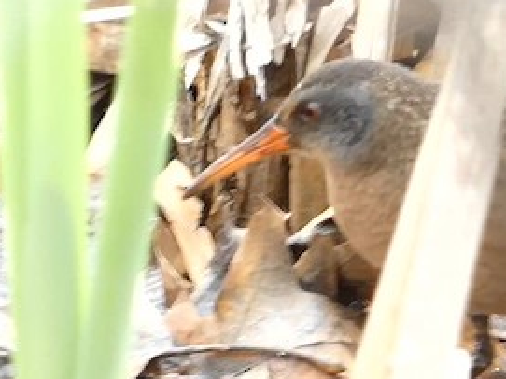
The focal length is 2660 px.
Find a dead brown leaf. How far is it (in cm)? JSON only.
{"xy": [271, 312], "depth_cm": 90.9}
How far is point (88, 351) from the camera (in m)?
0.60
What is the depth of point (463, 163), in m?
0.59
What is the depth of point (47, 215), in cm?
59.9
